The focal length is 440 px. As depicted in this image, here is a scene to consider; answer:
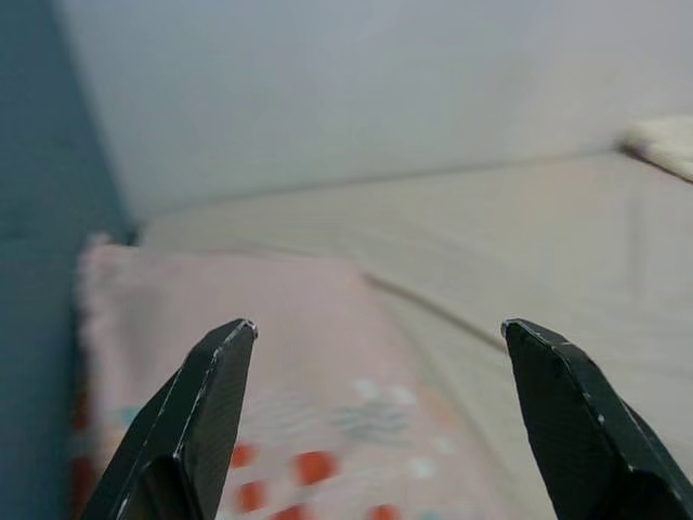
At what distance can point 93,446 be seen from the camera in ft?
1.173

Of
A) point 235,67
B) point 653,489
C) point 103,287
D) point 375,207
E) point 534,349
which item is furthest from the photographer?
point 375,207

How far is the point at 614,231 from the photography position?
898 mm

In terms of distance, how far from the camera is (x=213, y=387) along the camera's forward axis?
0.082 meters

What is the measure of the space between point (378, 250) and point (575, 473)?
746 mm

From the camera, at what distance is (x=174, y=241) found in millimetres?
833

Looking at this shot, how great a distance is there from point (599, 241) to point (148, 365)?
2.720ft

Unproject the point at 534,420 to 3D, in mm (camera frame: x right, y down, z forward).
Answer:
(40, 35, 95)

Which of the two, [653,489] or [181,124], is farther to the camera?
[181,124]

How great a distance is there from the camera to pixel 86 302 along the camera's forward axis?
46.7 cm

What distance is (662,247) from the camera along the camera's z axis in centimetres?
86.2

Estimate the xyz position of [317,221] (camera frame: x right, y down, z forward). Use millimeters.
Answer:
(-65, -76, 888)

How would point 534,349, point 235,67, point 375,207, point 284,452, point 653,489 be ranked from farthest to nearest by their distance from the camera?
1. point 375,207
2. point 235,67
3. point 284,452
4. point 534,349
5. point 653,489

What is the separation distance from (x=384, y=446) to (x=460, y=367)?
0.849 ft

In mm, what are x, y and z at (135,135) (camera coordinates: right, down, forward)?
(-394, -227, 809)

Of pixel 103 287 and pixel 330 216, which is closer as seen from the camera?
pixel 103 287

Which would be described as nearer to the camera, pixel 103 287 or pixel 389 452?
pixel 389 452

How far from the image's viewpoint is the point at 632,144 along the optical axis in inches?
46.65

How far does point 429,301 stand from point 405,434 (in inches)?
13.34

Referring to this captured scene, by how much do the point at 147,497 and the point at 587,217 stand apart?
1028 millimetres

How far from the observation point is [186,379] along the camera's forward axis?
0.082 m

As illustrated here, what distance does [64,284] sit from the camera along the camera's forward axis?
0.446m

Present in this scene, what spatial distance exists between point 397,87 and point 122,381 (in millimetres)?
753
